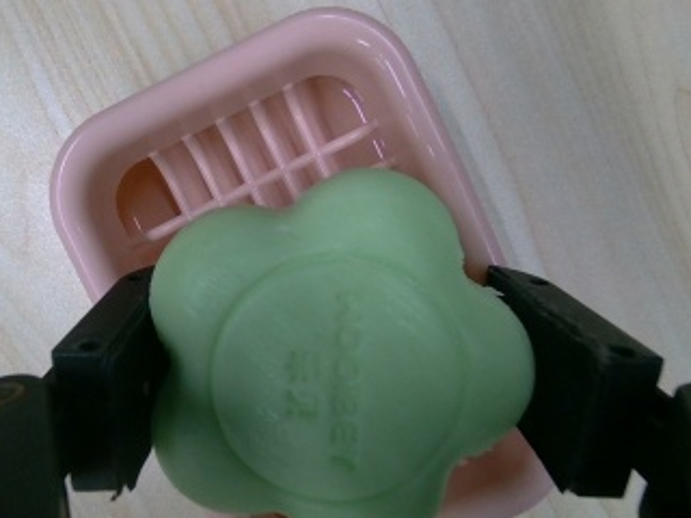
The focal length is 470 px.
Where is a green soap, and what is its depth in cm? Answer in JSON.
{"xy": [350, 380], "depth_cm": 6.6}
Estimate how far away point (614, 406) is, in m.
0.066
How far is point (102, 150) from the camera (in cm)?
10.0
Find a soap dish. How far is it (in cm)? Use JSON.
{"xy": [303, 106], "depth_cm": 11.3}
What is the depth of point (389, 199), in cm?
7.0
